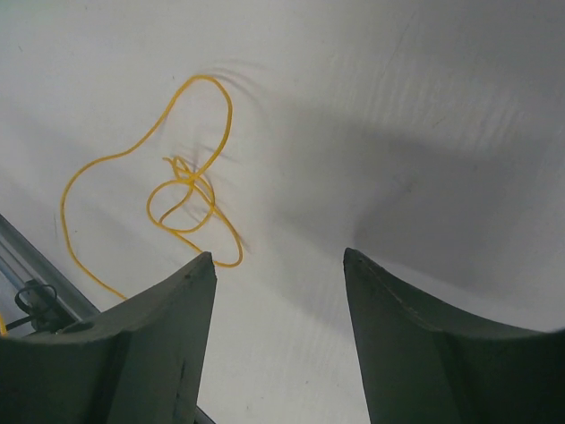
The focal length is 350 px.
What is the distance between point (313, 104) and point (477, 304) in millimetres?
103

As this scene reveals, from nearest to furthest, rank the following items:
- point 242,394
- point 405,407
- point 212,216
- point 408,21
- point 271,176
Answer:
point 405,407 → point 408,21 → point 271,176 → point 212,216 → point 242,394

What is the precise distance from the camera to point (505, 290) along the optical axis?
0.406 feet

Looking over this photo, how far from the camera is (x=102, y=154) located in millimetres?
263

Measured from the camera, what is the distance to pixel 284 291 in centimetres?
18.7

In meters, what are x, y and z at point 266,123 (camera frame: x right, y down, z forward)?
(-0.008, -0.042, 0.168)

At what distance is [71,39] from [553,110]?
0.950 feet

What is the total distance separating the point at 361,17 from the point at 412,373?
0.398 feet

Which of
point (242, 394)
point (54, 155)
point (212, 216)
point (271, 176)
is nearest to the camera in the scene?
point (271, 176)

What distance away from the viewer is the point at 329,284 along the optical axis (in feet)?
0.553

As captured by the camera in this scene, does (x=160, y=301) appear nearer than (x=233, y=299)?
Yes

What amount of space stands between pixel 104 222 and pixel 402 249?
0.244 m

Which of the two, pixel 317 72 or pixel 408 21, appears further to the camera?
pixel 317 72

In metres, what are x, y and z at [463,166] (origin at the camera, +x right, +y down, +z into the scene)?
(0.064, -0.016, 0.122)

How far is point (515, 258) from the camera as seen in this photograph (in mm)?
120

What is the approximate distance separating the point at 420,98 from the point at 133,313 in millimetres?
115

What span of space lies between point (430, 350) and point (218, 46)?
165 mm

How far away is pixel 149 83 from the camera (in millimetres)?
211

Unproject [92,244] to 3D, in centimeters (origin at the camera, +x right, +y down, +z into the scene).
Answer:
(-17.0, 2.9, 31.1)

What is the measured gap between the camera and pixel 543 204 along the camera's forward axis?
11.1 centimetres

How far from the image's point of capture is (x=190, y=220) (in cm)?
21.9

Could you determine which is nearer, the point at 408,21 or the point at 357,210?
the point at 408,21

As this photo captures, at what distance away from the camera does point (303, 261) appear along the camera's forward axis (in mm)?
175
